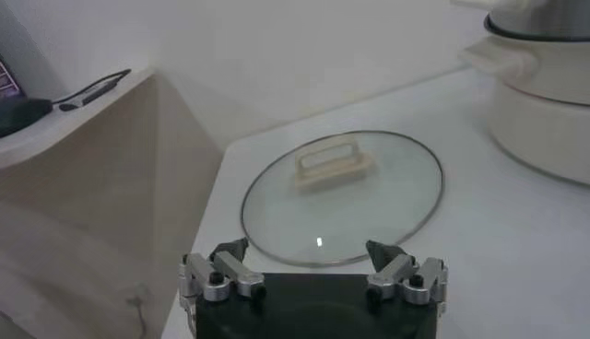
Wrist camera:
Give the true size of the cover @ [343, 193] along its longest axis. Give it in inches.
10.6
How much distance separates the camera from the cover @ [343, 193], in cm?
40.4
